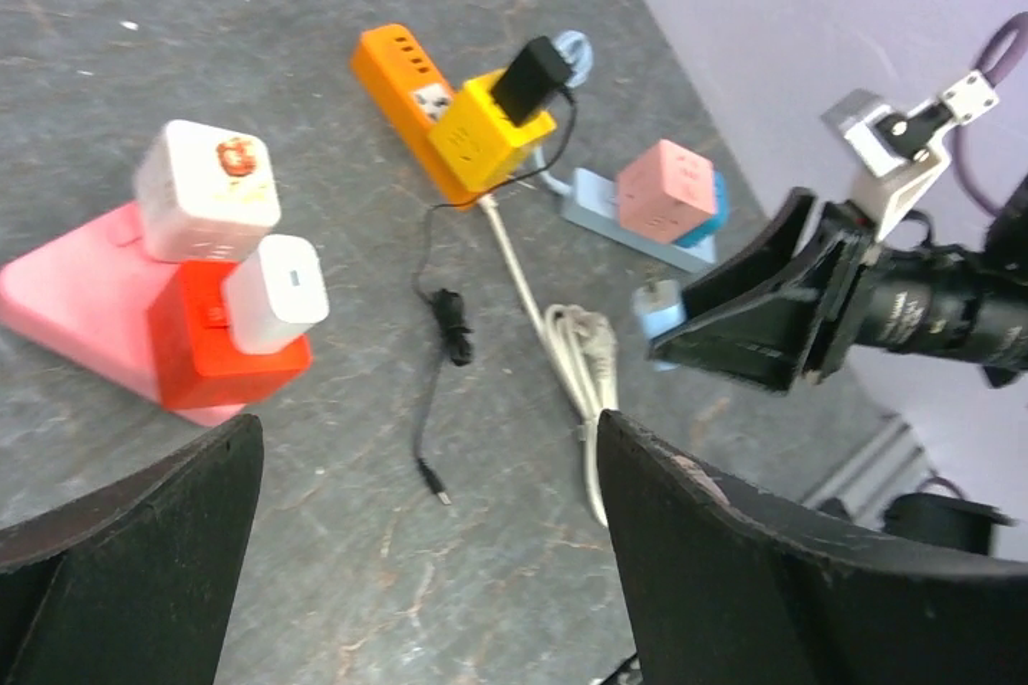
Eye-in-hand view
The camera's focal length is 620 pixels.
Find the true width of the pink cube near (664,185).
My estimate is 3.6 in.

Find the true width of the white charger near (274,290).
My estimate is 1.9 in.

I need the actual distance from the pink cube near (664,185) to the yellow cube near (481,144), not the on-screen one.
~6.6 in

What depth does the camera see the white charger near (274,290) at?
Roughly 10.6 in.

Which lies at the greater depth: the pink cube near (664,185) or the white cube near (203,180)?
The more distant is the pink cube.

